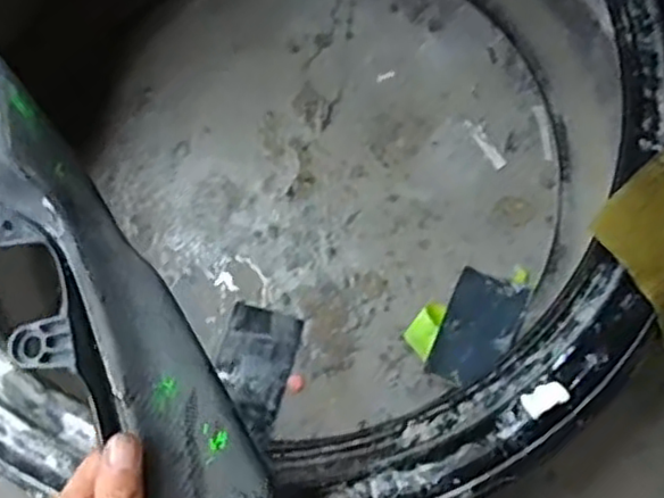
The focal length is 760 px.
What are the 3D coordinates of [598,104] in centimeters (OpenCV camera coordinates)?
(25.6, -13.9, 72.4)

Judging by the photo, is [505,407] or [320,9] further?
[320,9]

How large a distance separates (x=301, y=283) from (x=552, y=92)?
310mm

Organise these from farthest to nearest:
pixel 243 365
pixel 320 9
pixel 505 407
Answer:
pixel 320 9 → pixel 243 365 → pixel 505 407

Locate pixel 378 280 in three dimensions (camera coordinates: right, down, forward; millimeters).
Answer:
(45, 30, 741)

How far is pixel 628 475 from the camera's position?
0.683 meters

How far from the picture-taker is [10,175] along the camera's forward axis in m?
0.399

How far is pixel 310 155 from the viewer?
0.777 m

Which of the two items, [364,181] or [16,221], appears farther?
[364,181]

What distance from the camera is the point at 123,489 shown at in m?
0.358

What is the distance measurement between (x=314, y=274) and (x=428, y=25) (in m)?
0.291

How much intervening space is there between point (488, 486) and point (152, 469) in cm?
21.1

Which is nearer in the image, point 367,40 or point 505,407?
point 505,407

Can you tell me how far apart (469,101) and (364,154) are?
0.396ft

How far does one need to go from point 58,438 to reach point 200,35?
1.551ft

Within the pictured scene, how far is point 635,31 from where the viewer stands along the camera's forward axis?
526mm

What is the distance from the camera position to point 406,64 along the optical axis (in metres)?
0.788

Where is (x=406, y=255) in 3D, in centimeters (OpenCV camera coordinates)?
(7.3, 0.6, 74.4)

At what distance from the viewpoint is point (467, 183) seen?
76.2 cm

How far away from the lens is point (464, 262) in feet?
2.434

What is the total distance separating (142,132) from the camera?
790mm

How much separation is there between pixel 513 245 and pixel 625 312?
0.271 meters

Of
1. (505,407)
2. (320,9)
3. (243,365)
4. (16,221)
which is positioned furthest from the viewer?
(320,9)
